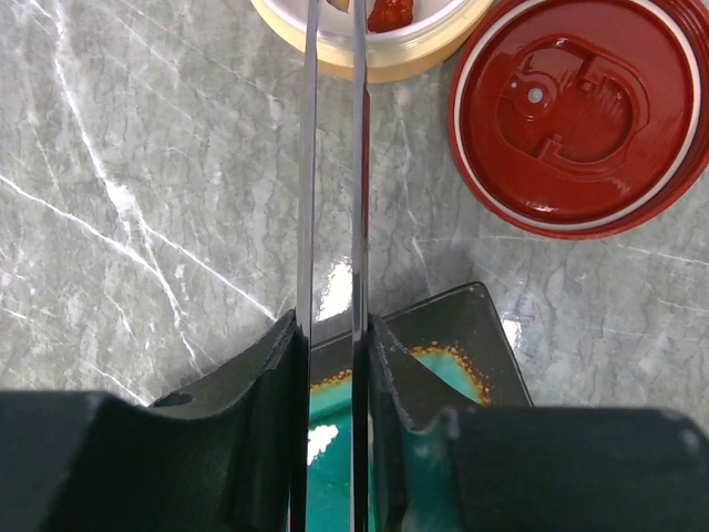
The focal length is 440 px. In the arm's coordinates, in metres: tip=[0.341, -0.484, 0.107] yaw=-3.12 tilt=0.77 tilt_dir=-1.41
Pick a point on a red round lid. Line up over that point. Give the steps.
Red round lid: pixel (577, 94)
Where the gripper would land: (364, 281)
Gap right in the picture ≈ 0.100 m
Gap up in the picture ≈ 0.093 m
Picture right, in the arm's axes = (cos(yaw), sin(yaw)) = (cos(-3.12), sin(-3.12)) = (-1.000, -0.022)
Picture up, in the arm's axes = (-sin(yaw), cos(yaw)) = (0.022, -1.000)
Move = gap right × picture right + gap up × picture up = 0.100 × (-1.000, -0.022) + 0.093 × (0.022, -1.000) = (-0.098, -0.095) m
Goal = tip + move = (0.341, -0.484) + (-0.098, -0.095) = (0.243, -0.579) m
Length of the move = √((-0.098)² + (-0.095)²) = 0.136 m
Lined up before moving (within 0.02 m)? 0.136 ≥ 0.02, so no
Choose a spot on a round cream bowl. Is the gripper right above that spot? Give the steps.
Round cream bowl: pixel (400, 54)
Where the gripper would land: (364, 281)
Gap right in the picture ≈ 0.019 m
Gap up in the picture ≈ 0.099 m
Picture right, in the arm's axes = (cos(yaw), sin(yaw)) = (cos(-3.12), sin(-3.12)) = (-1.000, -0.022)
Picture up, in the arm's axes = (-sin(yaw), cos(yaw)) = (0.022, -1.000)
Move = gap right × picture right + gap up × picture up = 0.019 × (-1.000, -0.022) + 0.099 × (0.022, -1.000) = (-0.017, -0.099) m
Goal = tip + move = (0.341, -0.484) + (-0.017, -0.099) = (0.324, -0.583) m
Length of the move = √((-0.017)² + (-0.099)²) = 0.100 m
Lined up (within 0.02 m)? 0.100 ≥ 0.02, so no
